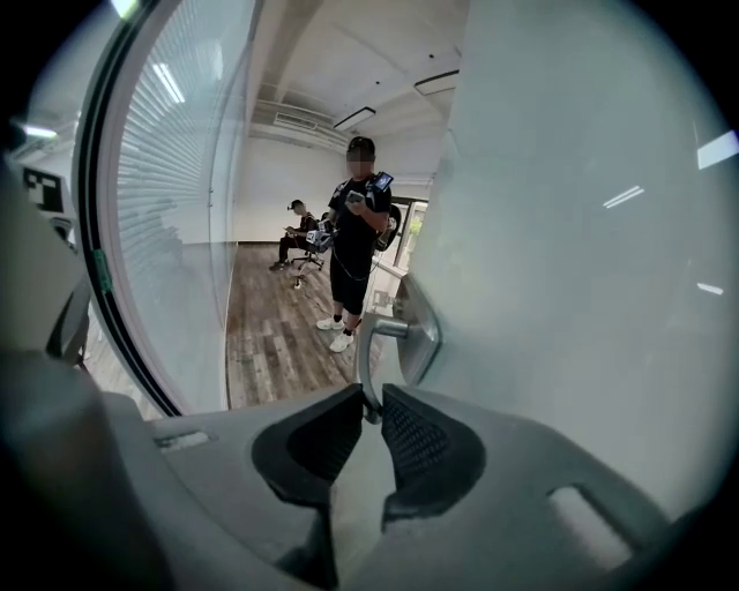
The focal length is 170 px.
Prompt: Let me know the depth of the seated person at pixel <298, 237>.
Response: ~2.828 m

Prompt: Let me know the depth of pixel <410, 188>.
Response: ~3.363 m

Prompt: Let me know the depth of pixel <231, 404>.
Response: ~0.802 m

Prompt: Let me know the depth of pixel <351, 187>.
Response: ~1.099 m

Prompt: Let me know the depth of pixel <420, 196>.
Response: ~3.208 m

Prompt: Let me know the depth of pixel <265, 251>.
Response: ~3.527 m

